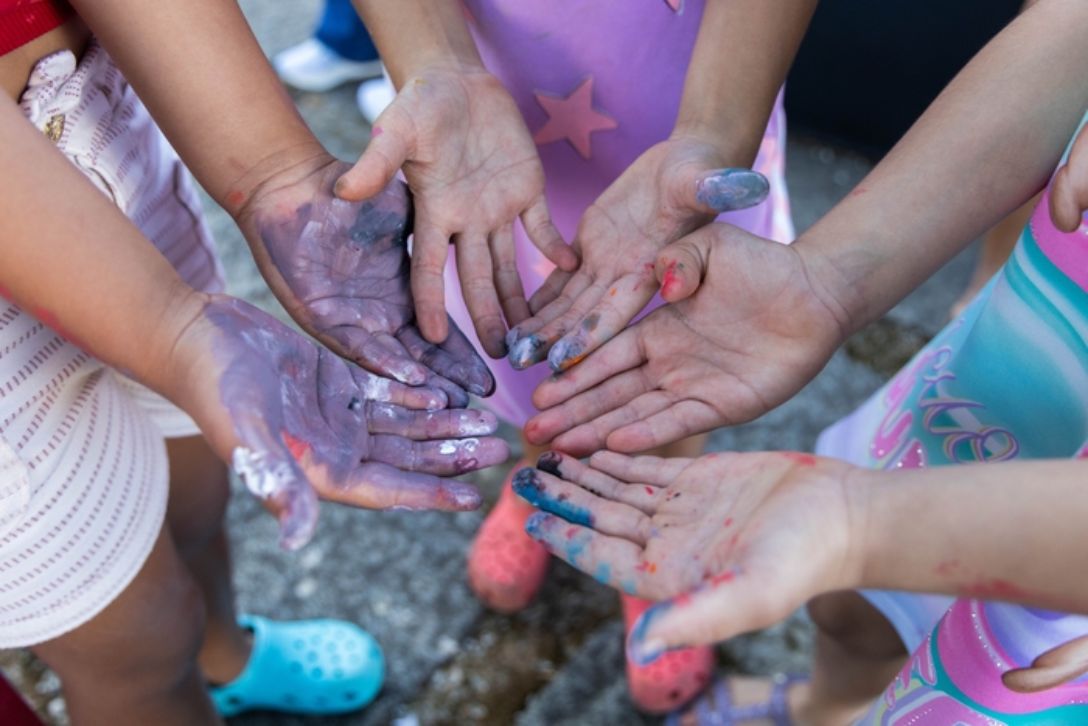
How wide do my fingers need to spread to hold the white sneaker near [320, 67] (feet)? Approximately 0.2 feet
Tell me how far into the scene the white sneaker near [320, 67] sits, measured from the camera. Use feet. Approximately 5.0 feet
